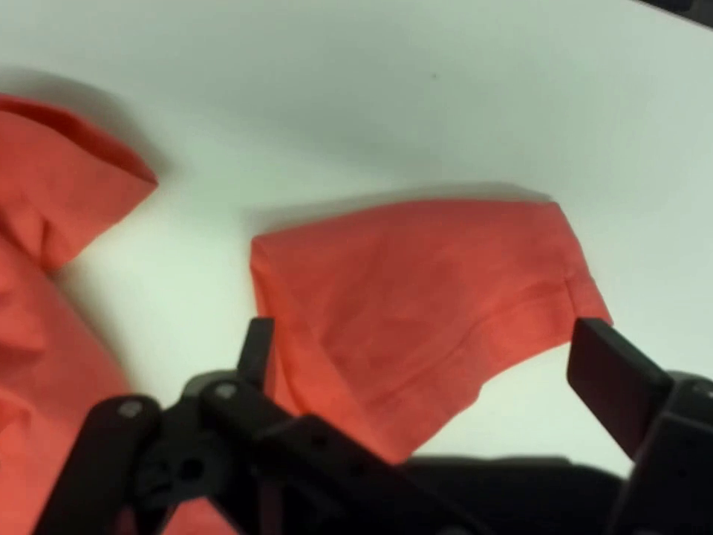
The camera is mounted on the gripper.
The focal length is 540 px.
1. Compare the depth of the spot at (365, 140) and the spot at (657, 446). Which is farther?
the spot at (365, 140)
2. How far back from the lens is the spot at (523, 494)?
approximately 9.1 cm
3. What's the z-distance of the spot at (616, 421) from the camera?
approximately 14.1 cm
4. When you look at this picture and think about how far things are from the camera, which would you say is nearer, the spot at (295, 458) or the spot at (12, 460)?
the spot at (295, 458)
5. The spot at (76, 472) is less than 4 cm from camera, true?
no
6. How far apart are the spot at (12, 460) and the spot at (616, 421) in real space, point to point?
approximately 21.9 cm
